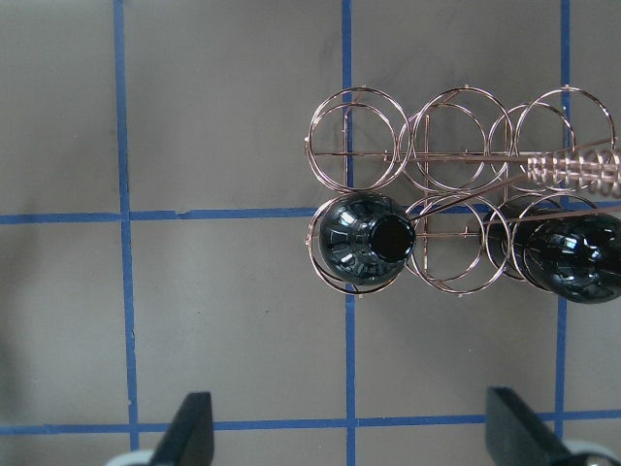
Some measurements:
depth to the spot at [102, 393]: 19.7 in
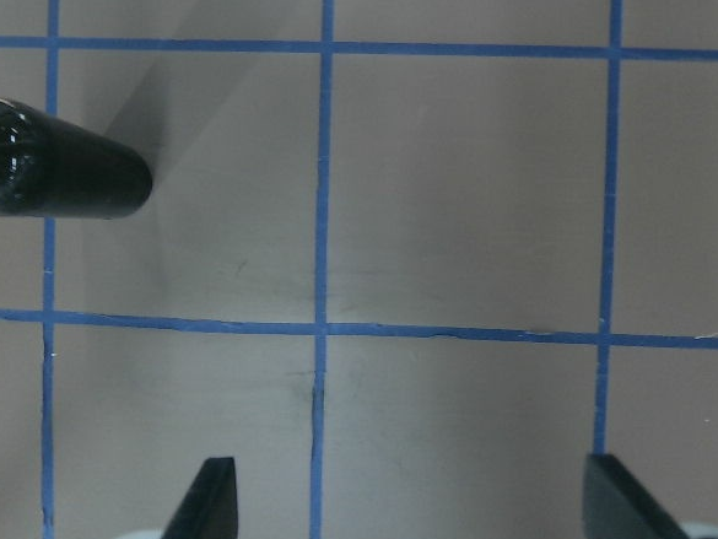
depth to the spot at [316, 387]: 19.5 in
